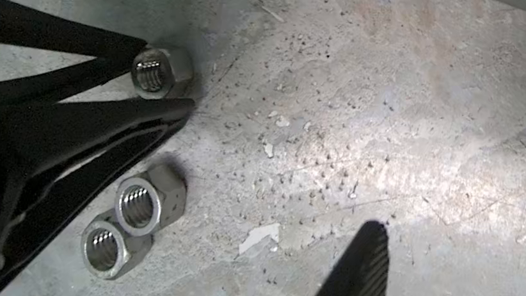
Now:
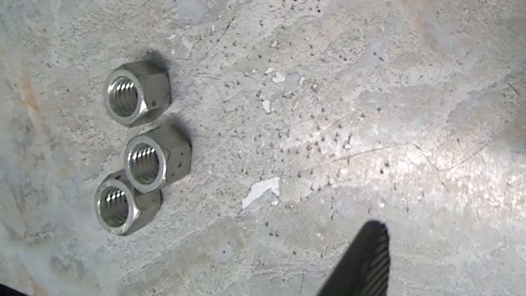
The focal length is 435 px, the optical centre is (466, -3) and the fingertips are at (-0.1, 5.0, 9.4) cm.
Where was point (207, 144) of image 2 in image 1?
[203, 186]
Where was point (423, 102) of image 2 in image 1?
[433, 155]
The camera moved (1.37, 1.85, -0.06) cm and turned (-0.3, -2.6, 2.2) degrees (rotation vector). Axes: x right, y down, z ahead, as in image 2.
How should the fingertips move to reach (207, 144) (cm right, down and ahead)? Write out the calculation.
Same point in image 1: (203, 186)
Lens distortion: small
Corrected for the turn = (203, 186) rotated by (0.3, 2.6, -2.2) degrees = (237, 188)
Disparity in y = 188 - 144 = 44 px
Pixels from centre = 188 - (-3) = 191 px
Depth = (focal length * move down - pixels from centre * move ahead) / disparity = (435 * 1.85 - 191 * (-0.06)) / 44 = (804.75 - (-11.46)) / 44 = 816.21 / 44 = 18.6 cm
Right of the camera ≈ -11.2 cm
Down from the camera ≈ 5.9 cm
Offset = (right, down, depth) - fingertips = (-11.2, 5.9, 18.6) - (-0.1, 5.0, 9.4) = (-11.1, 0.9, 9.2) cm
Is that point where the fingertips would close? no
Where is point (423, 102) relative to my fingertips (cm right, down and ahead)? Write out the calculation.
Same point in image 1: (433, 155)
Lens distortion: small
Corrected for the turn = (433, 155) rotated by (0.3, 2.6, -2.2) degrees = (459, 153)
Disparity in y = 153 - 102 = 51 px
Pixels from centre = 153 - (-3) = 156 px
Depth = (focal length * move down - pixels from centre * move ahead) / disparity = (435 * 1.85 - 156 * (-0.06)) / 51 = (804.75 - (-9.36)) / 51 = 814.11 / 51 = 16.0 cm
Right of the camera ≈ -1.6 cm
Down from the camera ≈ 3.6 cm
Offset = (right, down, depth) - fingertips = (-1.6, 3.6, 16.0) - (-0.1, 5.0, 9.4) = (-1.5, -1.4, 6.6) cm
Is that point where the fingertips would close? no
